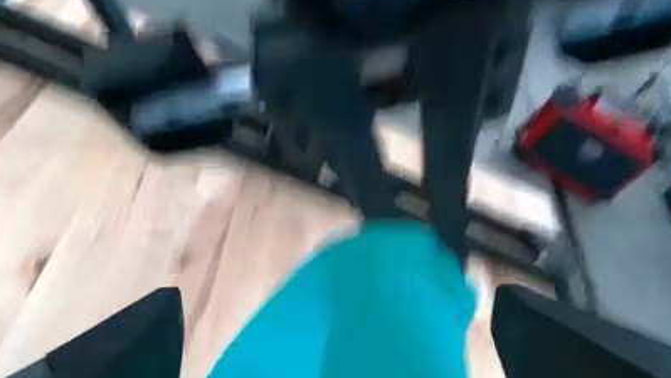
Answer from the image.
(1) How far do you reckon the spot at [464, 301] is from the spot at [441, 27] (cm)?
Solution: 7.7
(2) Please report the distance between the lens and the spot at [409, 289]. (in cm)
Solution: 13.4
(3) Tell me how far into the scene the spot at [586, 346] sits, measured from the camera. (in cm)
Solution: 8.0
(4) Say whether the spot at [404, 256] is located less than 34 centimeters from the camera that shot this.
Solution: Yes
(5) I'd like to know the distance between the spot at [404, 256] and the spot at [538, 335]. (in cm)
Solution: 5.2
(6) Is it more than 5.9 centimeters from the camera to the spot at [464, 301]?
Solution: Yes
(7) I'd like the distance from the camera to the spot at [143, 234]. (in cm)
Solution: 46.5
